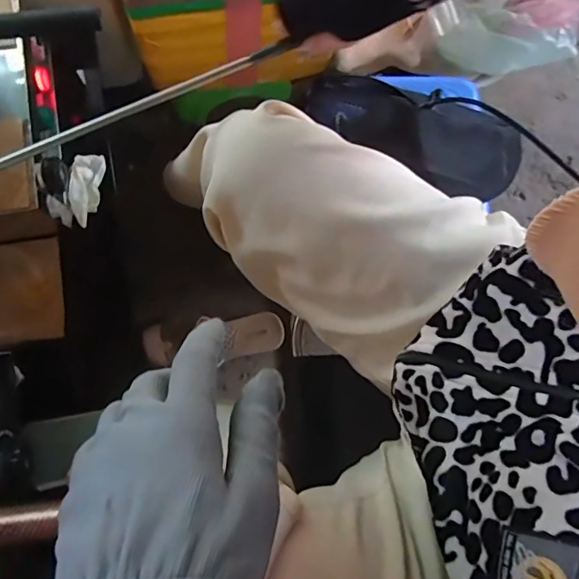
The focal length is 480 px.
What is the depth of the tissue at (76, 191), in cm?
60.1
